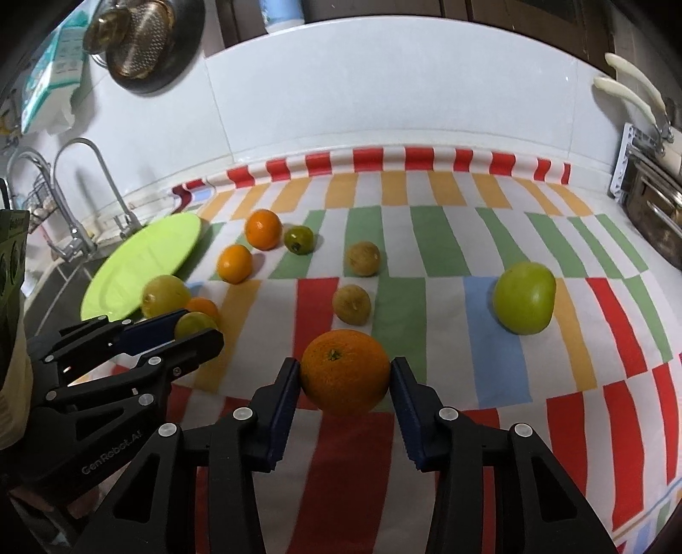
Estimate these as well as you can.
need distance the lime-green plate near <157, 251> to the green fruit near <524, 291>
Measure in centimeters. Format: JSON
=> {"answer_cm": 42}
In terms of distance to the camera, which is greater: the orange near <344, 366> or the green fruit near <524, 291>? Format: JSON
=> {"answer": "green fruit"}
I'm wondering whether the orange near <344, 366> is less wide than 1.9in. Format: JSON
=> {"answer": true}
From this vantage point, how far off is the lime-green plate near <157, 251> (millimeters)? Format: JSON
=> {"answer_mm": 302}
